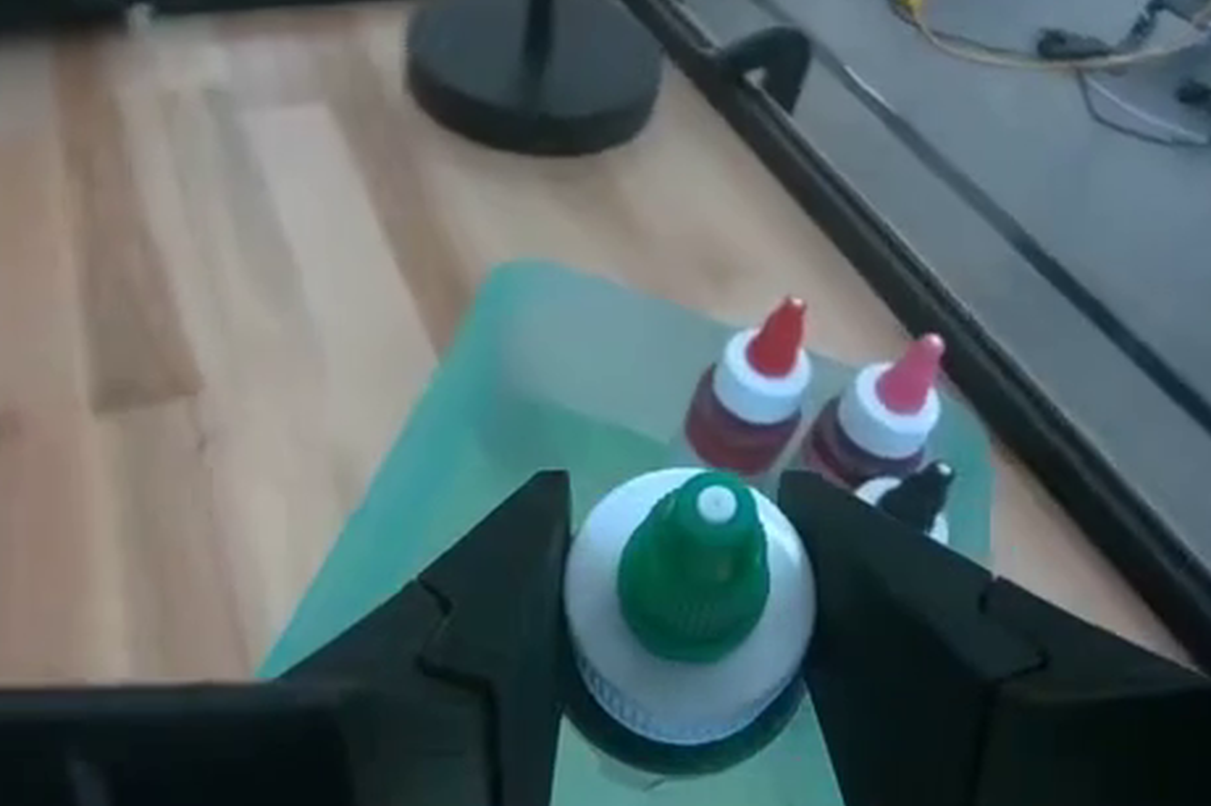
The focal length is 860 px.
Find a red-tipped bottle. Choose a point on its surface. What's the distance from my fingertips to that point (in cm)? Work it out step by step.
Where the fingertips would meet: pixel (676, 501), depth ≈ 10.9 cm
Red-tipped bottle: pixel (752, 389), depth ≈ 25.4 cm
Ahead = object depth − fingertip depth = 25.4 − 10.9 = 14.5 cm
Right of the fingertips ≈ 3.7 cm
Down from the fingertips ≈ -0.8 cm
Straight-line distance = √(ahead² + right² + down²) = √(14.5² + 3.7² + (-0.8)²) = 15.0 cm
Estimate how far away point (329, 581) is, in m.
0.236
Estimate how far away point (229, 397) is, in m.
0.335
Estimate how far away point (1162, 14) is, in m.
2.734
